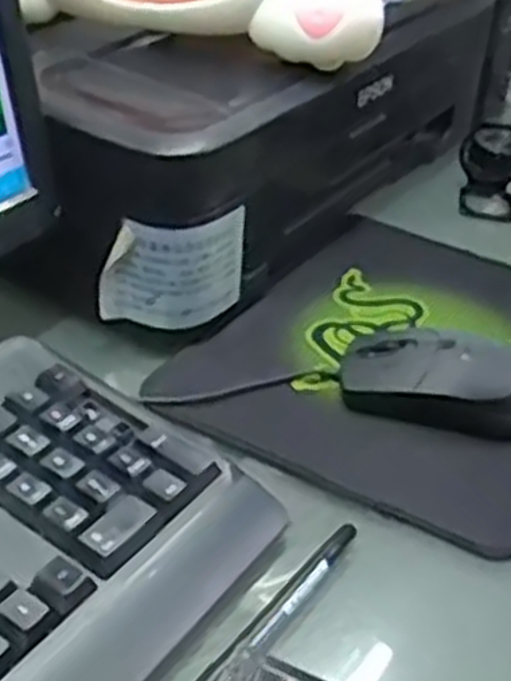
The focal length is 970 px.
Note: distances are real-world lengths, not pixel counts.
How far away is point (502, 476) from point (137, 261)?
8.40 inches

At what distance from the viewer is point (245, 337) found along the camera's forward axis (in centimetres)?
55.4

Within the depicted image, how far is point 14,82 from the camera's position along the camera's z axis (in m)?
0.461

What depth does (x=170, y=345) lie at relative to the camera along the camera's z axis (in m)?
0.550

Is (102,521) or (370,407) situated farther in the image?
(370,407)

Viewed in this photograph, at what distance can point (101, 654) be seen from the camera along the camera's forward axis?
13.92 inches

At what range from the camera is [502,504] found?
17.56 inches

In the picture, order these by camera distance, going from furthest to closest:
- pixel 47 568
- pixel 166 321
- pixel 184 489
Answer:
pixel 166 321
pixel 184 489
pixel 47 568

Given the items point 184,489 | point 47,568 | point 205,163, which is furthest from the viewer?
point 205,163

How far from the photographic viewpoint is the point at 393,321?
1.894 ft

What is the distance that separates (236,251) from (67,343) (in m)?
0.111

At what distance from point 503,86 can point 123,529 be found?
2.101 ft

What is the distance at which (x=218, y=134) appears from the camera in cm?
48.2

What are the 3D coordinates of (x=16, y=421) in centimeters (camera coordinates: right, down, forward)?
(-10.2, 3.5, 42.2)

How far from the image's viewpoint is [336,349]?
1.792 ft

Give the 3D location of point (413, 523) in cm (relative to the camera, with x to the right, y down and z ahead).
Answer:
(7.2, 8.4, 43.8)

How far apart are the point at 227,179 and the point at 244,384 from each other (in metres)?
0.107

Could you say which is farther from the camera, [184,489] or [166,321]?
[166,321]

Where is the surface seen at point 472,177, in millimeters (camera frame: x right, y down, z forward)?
(166, -124, 731)

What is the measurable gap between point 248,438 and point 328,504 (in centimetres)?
5.8

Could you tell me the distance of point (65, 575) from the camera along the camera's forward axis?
364mm

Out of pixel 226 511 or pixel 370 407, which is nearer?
pixel 226 511

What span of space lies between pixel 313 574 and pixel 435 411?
0.122 meters
